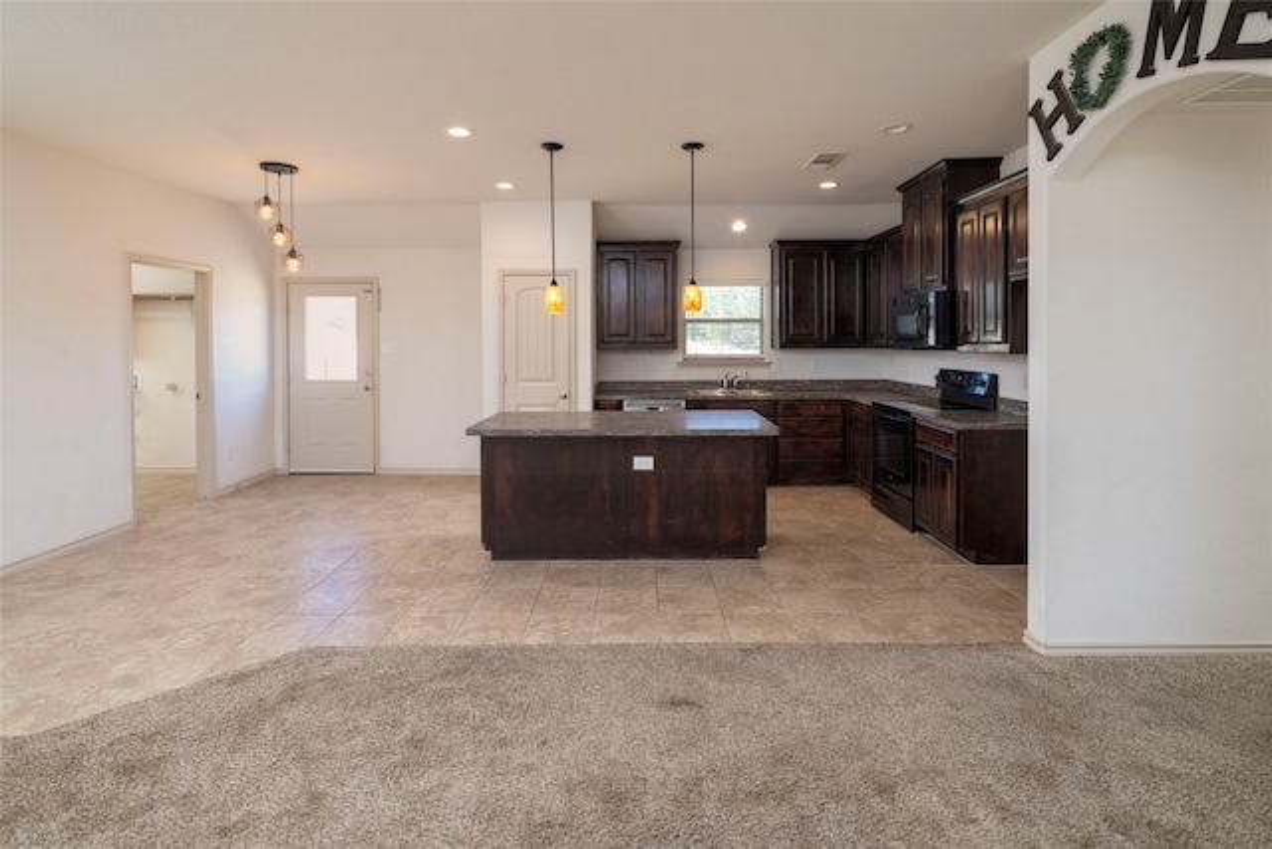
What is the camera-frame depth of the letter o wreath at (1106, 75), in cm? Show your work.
Opposite edges: (1108, 24), (1085, 112)
Physical span across the view ≈ 33.7 cm
Apparent span = √((1108 − 1085)² + (112 − 24)²) = 91 px
Focal length ≈ 760 px
Distance = focal length × physical span / apparent span = 760 × 33.7 / 91 = 281.5 cm
